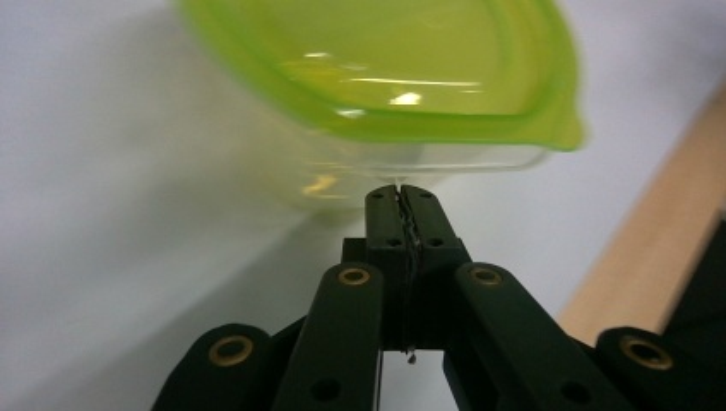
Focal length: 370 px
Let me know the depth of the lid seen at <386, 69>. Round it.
16 cm
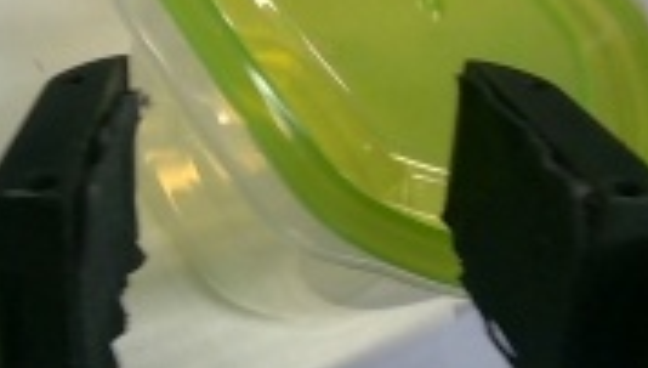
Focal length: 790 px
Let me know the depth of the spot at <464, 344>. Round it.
45 cm
